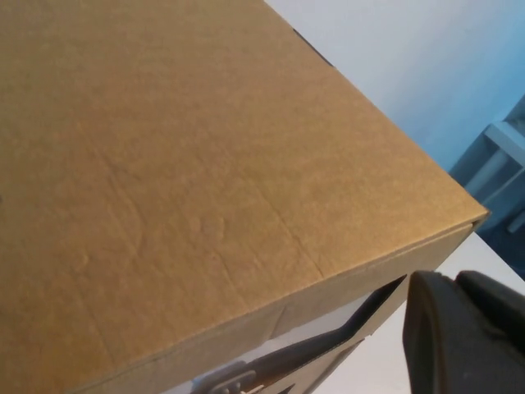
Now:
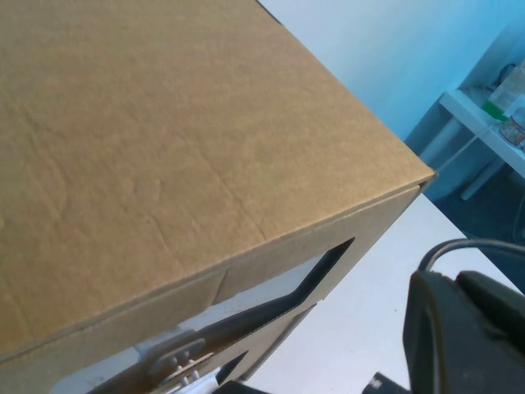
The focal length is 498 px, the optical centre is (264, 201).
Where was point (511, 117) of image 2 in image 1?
out of view
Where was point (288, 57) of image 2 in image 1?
[340, 98]
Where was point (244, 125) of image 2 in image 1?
[299, 165]
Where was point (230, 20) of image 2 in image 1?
[284, 63]
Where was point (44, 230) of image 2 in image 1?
[123, 265]
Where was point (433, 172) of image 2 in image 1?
[486, 211]
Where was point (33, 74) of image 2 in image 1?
[110, 120]
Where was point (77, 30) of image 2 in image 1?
[148, 78]
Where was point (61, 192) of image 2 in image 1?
[137, 230]
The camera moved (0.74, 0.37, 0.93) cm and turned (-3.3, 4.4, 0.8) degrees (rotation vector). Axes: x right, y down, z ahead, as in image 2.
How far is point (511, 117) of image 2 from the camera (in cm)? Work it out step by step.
Match in image 1: out of view, so can't triangulate
Depth by eye ≈ 116.6 cm
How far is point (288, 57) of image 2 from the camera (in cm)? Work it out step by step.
Match in image 1: (340, 98)
Lens distortion: small
Corrected for the turn = (340, 98) rotated by (3.3, -4.4, -0.8) degrees = (300, 68)
Disparity in x = 300 - 288 = 12 px
Pixels from centre = 300 - 264 = 36 px
Depth = (focal length * move right - pixels from centre * move ahead) / disparity = (498 * 0.74 - 36 * 0.93) / 12 = (368.52 - 33.48) / 12 = 335.04 / 12 = 27.9 cm
